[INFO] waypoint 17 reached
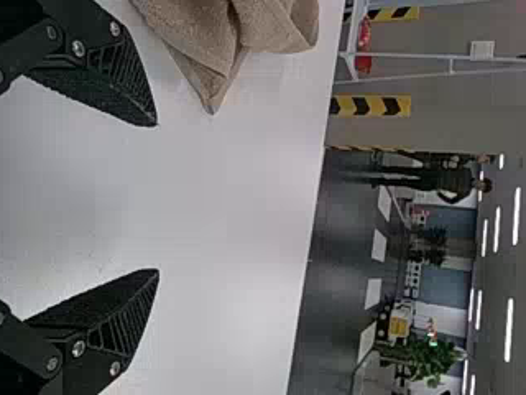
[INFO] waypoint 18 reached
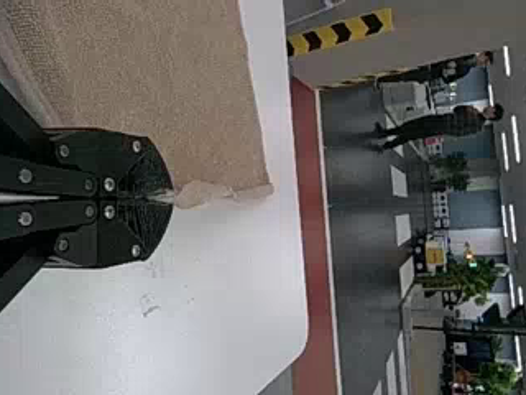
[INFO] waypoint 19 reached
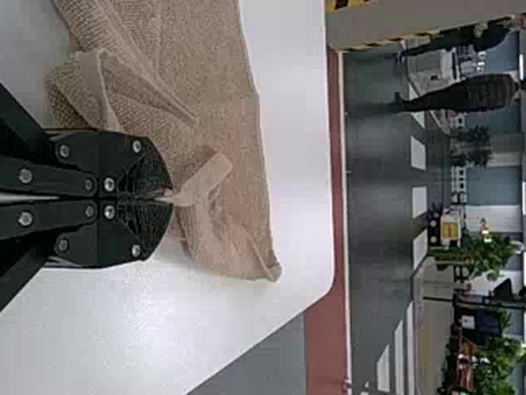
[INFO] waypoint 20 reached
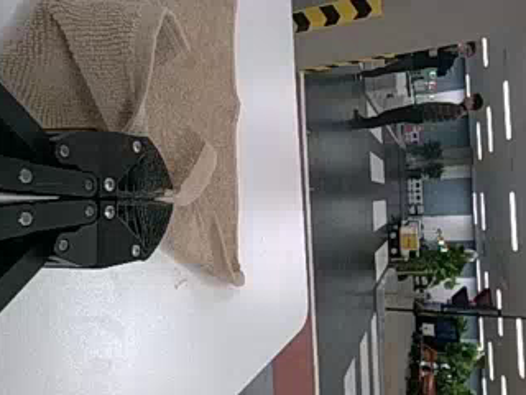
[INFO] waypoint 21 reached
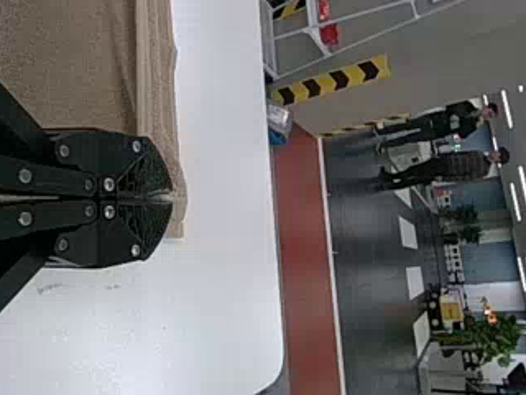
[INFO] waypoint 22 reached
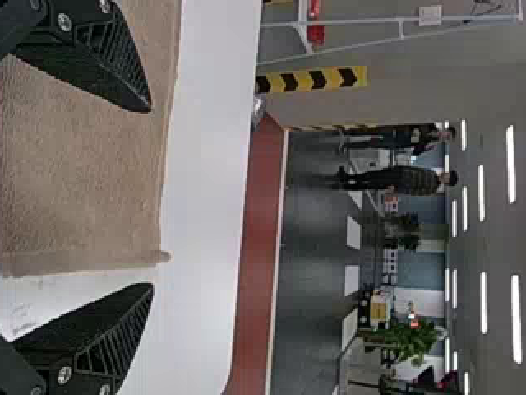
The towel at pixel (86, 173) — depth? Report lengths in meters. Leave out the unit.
0.29

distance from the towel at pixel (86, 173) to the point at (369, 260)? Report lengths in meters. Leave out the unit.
10.27

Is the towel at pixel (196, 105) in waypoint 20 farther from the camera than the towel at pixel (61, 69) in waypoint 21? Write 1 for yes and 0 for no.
1

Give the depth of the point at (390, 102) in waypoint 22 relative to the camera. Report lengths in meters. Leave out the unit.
2.37

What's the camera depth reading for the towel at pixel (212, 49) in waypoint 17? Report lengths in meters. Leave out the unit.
0.28

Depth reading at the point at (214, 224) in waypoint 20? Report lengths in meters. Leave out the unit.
0.36

